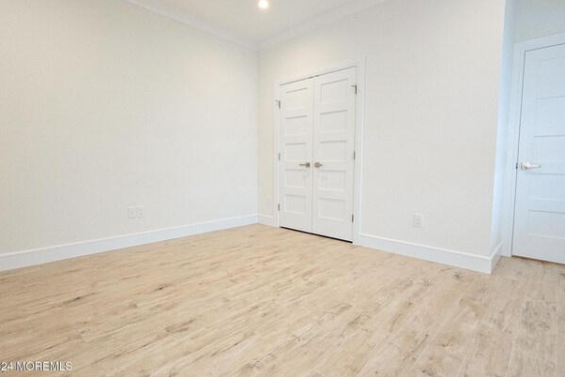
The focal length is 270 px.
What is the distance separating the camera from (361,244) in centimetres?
319

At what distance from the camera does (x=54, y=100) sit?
8.27ft

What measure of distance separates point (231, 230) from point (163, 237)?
3.10 feet

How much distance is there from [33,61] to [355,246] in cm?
375

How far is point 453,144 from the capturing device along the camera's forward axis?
255cm

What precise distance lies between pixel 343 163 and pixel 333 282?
5.26ft

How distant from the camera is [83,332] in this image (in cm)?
152

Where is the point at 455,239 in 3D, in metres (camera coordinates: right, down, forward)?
(1.66, 0.49, 2.59)

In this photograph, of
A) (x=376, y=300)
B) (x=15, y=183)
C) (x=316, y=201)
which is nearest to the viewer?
(x=376, y=300)

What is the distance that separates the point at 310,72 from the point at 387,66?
105 centimetres

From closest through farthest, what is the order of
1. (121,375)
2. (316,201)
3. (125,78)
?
1. (121,375)
2. (125,78)
3. (316,201)

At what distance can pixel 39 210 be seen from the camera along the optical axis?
2.49 meters

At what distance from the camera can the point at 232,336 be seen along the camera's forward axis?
150cm

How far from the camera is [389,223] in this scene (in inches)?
118

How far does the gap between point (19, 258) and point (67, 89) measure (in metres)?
1.65

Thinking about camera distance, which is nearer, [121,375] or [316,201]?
[121,375]

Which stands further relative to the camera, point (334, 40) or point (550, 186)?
point (334, 40)

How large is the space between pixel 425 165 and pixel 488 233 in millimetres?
804

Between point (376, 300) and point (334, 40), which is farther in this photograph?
point (334, 40)

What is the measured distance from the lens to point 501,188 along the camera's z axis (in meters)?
2.83

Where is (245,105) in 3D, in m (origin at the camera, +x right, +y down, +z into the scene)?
(-0.59, -1.32, 4.18)

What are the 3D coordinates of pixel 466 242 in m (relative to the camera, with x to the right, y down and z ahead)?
(1.72, 0.50, 2.53)

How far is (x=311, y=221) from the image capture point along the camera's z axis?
12.3 ft
